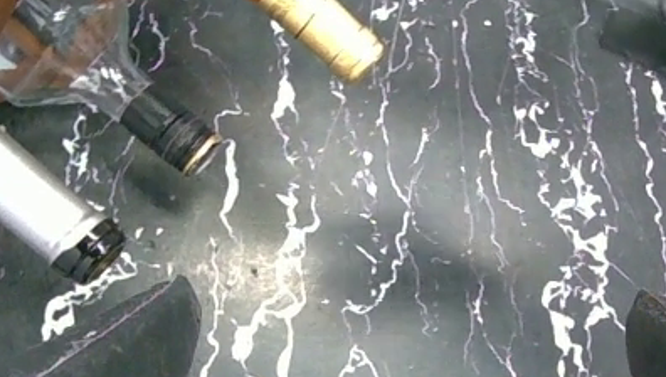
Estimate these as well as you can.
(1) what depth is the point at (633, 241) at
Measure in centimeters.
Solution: 52.7cm
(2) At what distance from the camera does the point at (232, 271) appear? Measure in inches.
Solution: 18.3in
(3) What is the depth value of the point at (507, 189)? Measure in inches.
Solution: 20.3in
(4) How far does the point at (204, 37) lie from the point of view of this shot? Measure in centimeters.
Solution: 49.8cm
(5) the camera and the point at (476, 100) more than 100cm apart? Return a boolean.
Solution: False
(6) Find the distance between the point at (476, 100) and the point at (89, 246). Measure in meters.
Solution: 0.318m
